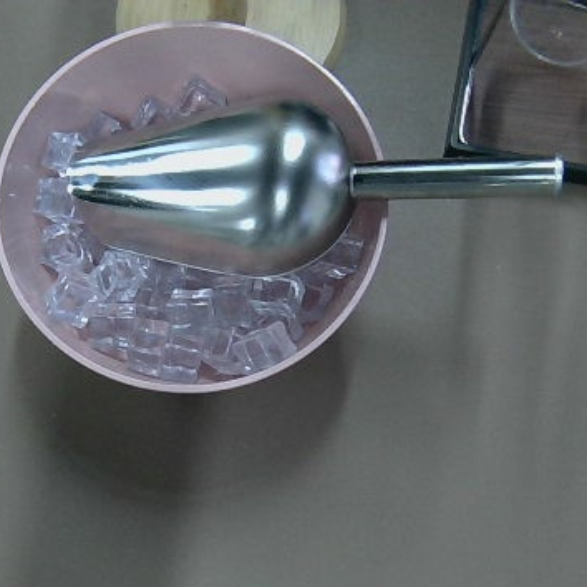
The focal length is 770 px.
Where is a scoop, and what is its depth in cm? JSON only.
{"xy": [247, 189], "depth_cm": 36.6}
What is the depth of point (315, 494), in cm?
44.7
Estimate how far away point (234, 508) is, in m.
0.447
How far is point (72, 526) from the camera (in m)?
0.447
